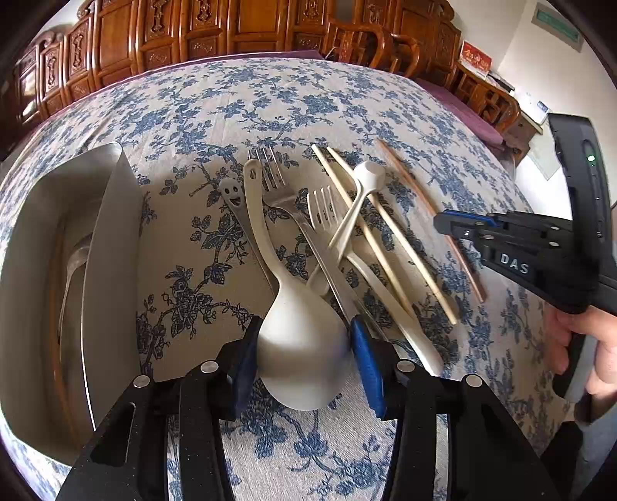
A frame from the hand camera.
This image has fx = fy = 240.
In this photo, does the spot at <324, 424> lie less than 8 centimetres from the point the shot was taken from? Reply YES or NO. NO
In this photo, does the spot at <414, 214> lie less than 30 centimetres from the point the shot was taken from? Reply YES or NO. YES
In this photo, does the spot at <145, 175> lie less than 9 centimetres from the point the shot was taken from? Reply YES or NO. NO
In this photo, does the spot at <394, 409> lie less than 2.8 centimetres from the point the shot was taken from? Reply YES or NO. NO
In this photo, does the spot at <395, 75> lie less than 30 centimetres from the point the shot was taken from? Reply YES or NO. NO
